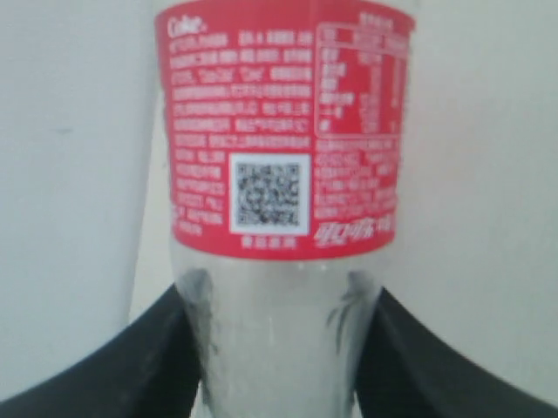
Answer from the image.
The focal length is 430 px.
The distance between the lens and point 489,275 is 5.0 inches.
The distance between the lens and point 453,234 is 5.2 inches.
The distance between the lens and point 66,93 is 7.5 inches.
